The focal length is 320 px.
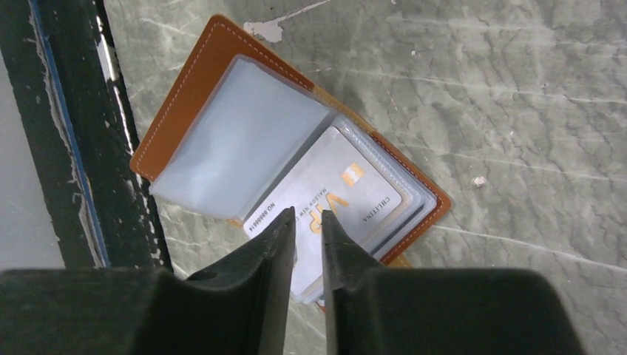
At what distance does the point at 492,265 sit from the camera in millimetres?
169

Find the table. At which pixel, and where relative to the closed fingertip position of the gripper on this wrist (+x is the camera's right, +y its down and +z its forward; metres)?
(517, 111), offset (0.103, -0.050, 0.006)

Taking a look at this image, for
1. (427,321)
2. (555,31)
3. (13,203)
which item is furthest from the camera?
(13,203)

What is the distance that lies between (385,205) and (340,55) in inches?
3.47

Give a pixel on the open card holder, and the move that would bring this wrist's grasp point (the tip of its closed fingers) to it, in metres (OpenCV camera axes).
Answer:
(188,81), offset (-0.060, -0.066, 0.011)

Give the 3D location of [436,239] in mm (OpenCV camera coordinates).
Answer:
(65, 35, 177)

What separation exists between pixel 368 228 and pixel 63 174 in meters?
0.267

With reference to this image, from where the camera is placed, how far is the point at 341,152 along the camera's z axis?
169 mm

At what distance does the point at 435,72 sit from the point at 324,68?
0.061 metres

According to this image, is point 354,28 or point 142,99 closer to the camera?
point 354,28

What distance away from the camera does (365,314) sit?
0.105 feet

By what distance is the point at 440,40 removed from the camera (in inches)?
6.41

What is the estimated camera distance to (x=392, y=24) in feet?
0.556

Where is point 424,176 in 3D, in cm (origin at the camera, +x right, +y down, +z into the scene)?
(5.7, 0.0, 17.2)

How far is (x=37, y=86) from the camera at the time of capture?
0.876ft

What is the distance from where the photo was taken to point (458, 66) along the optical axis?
162mm

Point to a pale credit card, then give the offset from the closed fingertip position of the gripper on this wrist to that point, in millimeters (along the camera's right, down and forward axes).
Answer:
(340, 192), offset (17, -10, 20)

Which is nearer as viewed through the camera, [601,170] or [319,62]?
[601,170]

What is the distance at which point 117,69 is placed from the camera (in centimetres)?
24.1

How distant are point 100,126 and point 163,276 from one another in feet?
0.906
